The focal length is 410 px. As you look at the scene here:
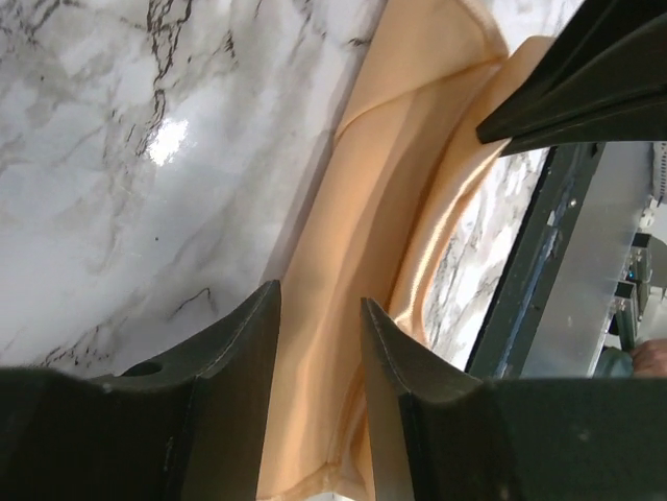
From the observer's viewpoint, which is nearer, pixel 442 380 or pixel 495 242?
pixel 442 380

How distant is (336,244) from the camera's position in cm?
17.7

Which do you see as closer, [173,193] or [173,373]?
[173,373]

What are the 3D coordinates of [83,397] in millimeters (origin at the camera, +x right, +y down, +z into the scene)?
(-25, 14, 40)

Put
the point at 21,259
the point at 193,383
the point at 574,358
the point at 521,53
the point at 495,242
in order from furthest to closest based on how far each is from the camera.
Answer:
the point at 574,358
the point at 495,242
the point at 521,53
the point at 21,259
the point at 193,383

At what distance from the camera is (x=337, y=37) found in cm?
16.6

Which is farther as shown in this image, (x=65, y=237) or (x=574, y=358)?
(x=574, y=358)

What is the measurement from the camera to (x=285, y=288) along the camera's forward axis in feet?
0.559

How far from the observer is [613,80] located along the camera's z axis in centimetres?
12.5

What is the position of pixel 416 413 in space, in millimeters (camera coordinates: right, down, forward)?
(8, 16, 42)

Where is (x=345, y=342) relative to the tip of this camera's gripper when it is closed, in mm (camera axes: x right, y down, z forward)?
(11, 23, 46)

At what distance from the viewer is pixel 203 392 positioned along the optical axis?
68 millimetres

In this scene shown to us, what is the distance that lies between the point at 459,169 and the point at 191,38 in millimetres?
122

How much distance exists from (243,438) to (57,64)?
0.340 ft

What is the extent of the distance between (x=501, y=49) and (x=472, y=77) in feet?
0.077

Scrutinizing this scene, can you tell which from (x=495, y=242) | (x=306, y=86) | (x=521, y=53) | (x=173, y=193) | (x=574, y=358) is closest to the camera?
(x=173, y=193)

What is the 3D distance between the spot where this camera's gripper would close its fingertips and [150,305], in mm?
57

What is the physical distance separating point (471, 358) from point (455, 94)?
22.3cm

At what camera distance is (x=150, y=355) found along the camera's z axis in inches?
5.37

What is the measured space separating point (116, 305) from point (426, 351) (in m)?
0.094

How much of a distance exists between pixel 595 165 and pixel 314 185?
17.85 inches

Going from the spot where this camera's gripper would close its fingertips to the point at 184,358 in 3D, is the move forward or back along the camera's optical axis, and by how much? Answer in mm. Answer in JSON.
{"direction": "back", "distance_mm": 61}

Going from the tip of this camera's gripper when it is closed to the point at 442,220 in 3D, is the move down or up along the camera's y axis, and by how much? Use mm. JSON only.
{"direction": "up", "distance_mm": 35}

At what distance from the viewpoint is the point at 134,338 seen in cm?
13.1

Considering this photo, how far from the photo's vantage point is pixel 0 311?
4.12 inches

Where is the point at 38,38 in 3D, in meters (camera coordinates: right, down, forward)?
(-0.073, -0.053, 0.099)

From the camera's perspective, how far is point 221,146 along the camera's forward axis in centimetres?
14.0
